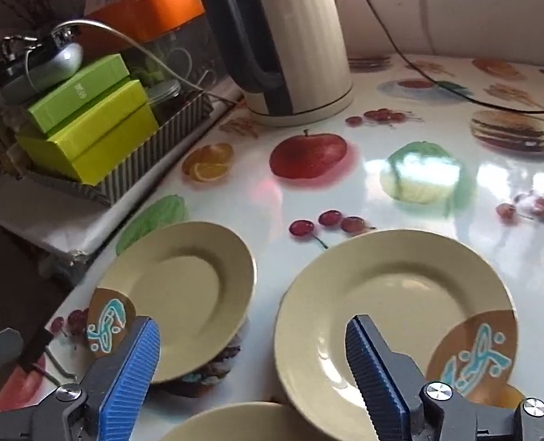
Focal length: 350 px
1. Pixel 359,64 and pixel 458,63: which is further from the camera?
pixel 359,64
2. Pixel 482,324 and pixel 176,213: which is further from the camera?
pixel 176,213
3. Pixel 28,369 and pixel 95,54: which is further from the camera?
pixel 95,54
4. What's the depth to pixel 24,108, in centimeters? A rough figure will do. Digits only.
39
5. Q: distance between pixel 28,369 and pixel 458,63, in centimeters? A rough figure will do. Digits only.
67
